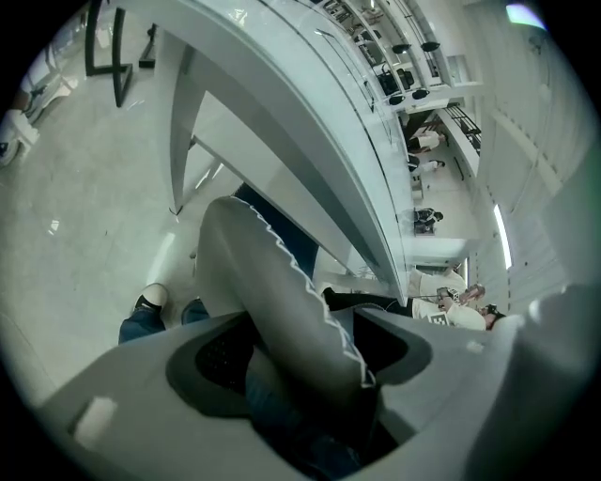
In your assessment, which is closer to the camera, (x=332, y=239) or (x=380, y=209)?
(x=380, y=209)

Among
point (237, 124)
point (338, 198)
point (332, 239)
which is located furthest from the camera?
point (332, 239)

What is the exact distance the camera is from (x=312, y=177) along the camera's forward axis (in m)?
0.10

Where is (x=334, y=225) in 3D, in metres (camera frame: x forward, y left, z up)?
(0.425, -0.100, 0.051)

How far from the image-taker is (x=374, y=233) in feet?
0.36

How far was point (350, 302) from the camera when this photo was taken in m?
1.12

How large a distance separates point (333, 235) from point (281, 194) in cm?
21.3

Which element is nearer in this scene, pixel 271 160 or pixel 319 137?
pixel 319 137

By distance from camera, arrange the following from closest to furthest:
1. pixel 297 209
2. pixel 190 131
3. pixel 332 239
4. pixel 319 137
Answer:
pixel 319 137
pixel 190 131
pixel 297 209
pixel 332 239

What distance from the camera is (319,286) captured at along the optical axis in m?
1.32

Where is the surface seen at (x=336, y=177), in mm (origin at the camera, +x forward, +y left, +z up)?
(78, -20, 39)

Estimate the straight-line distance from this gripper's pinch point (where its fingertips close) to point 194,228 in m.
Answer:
0.74

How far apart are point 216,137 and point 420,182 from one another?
5.84 metres

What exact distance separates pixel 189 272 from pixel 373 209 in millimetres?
801

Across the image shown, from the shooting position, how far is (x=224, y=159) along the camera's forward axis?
0.641ft

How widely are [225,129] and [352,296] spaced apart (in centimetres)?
130.5

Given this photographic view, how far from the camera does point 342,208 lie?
111mm

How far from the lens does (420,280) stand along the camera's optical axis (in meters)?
1.50

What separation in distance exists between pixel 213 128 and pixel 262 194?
146 millimetres

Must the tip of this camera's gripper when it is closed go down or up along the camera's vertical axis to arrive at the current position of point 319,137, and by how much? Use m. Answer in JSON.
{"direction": "up", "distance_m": 0.103}

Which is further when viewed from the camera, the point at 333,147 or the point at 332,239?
the point at 332,239

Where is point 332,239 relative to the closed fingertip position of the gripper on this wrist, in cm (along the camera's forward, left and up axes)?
(31.2, -8.5, 6.4)

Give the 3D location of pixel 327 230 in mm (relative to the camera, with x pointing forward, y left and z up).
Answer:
(398, -72, 34)

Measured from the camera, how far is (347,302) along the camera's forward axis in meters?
1.13

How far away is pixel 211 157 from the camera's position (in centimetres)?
62.9

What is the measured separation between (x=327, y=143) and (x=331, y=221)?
1.192 ft

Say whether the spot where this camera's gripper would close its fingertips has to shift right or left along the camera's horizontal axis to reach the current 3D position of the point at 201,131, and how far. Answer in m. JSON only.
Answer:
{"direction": "left", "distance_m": 0.165}
